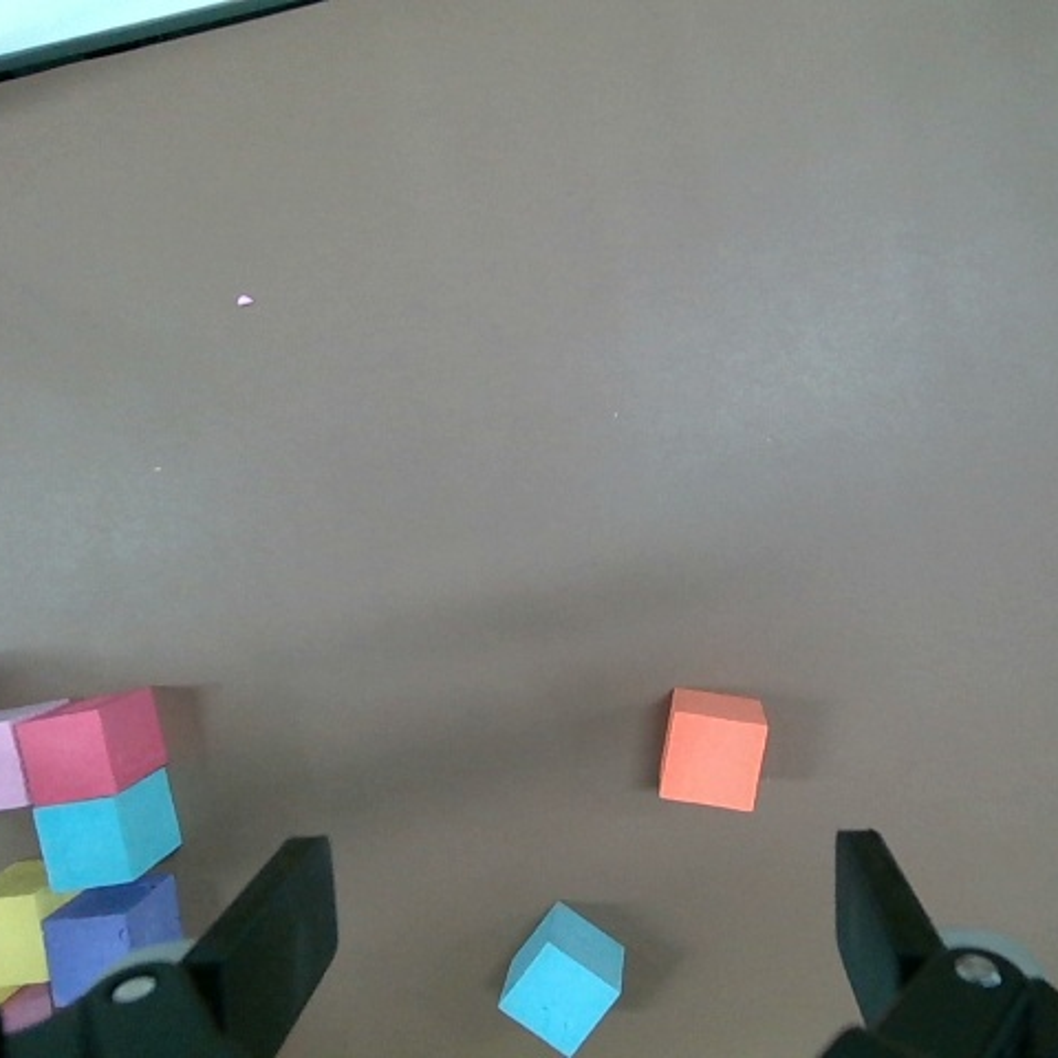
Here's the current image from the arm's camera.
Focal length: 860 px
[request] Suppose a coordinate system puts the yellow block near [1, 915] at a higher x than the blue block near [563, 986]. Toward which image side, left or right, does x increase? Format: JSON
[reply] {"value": "left"}
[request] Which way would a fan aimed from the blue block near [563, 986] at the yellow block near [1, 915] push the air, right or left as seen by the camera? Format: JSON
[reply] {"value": "left"}
